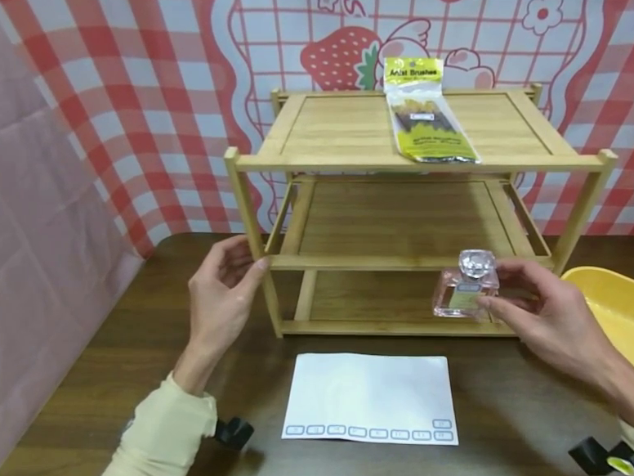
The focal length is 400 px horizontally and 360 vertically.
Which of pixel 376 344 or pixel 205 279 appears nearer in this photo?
pixel 205 279

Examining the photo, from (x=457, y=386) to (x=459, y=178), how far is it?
1.077ft

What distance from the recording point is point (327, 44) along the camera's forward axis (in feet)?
1.66

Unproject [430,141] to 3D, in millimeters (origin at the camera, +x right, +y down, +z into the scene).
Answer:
(108, -101, 369)

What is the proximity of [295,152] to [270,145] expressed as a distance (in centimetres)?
2.8

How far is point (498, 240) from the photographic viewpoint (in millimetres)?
463

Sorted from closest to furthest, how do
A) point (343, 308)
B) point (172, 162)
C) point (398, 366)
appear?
point (398, 366) → point (343, 308) → point (172, 162)

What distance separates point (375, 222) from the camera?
0.52 metres

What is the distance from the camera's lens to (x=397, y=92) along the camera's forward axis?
1.648 feet

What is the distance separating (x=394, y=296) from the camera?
1.951 ft

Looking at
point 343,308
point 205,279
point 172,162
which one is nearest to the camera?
point 205,279

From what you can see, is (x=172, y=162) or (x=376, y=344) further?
(x=172, y=162)

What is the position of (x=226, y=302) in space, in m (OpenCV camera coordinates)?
(-0.091, 0.074, 0.417)

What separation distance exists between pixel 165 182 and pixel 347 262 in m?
0.40

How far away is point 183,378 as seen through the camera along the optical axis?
389 millimetres

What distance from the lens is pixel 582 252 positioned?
64.6cm

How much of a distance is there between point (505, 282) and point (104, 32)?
579mm

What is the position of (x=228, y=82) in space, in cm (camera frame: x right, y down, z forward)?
(-11.6, -22.8, 55.0)

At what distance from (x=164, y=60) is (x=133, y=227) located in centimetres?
30.0

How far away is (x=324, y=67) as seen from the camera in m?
0.53

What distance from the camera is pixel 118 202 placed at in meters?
0.66

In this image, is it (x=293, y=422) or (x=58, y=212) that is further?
(x=58, y=212)

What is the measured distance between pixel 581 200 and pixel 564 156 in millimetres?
55
